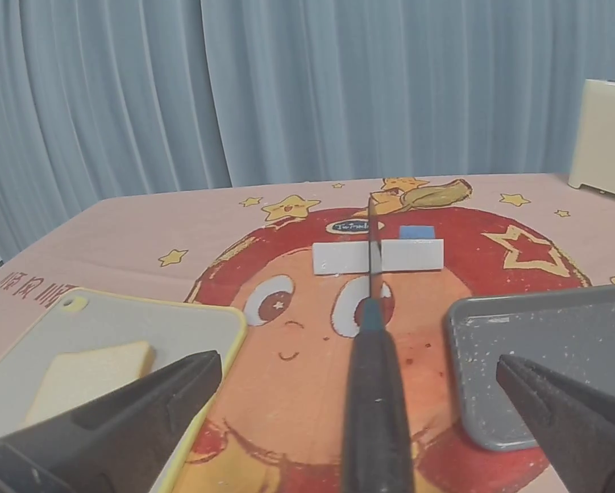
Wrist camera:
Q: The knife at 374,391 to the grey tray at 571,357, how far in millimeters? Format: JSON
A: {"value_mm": 136}
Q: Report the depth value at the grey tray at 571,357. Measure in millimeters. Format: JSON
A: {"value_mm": 130}
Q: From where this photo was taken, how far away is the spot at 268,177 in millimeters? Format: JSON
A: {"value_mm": 1061}
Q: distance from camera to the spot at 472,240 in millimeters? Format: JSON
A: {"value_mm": 264}
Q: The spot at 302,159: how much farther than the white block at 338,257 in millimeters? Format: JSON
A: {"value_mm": 735}
